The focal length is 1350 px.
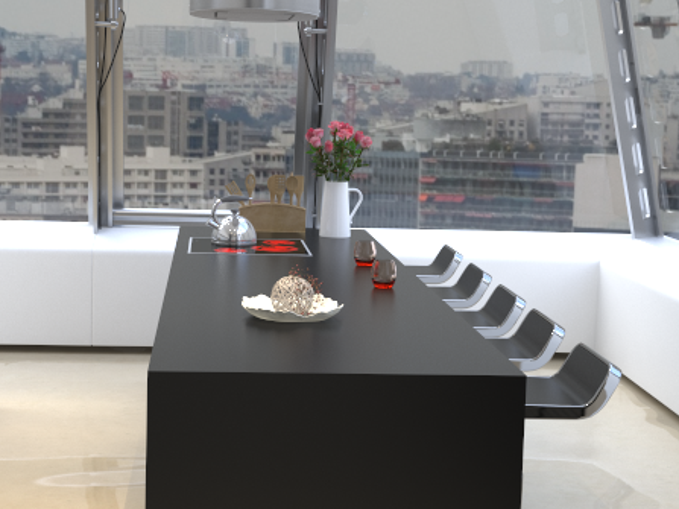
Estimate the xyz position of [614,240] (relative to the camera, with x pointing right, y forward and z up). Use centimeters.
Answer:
(173, 851, 9)

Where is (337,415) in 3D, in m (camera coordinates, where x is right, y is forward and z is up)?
(0.00, 3.58, -0.43)

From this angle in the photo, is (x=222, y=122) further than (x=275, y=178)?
Yes

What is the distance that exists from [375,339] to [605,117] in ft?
15.6

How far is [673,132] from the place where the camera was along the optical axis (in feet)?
25.9

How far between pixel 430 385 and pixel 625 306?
431cm

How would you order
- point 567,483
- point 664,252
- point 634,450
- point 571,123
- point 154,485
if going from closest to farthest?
point 154,485, point 567,483, point 634,450, point 664,252, point 571,123

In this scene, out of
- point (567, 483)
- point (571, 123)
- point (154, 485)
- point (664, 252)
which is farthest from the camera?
point (571, 123)

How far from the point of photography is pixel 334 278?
5.37 m

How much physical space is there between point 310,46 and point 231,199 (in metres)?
1.73

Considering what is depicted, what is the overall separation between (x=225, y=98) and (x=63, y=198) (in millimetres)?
1205

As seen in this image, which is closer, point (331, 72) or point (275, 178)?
point (275, 178)

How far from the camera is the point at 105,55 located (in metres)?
8.00

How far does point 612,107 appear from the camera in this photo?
8.18 metres

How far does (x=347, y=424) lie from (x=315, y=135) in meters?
3.43

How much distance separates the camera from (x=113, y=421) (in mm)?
6439

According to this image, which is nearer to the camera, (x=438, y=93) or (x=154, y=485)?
(x=154, y=485)

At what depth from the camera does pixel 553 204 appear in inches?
340

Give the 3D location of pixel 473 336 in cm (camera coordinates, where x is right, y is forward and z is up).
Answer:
(41, 418, -25)

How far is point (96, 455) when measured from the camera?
5.85 metres

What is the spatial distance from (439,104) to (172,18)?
1.72m

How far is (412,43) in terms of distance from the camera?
8146 mm

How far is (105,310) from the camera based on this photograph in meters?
8.00
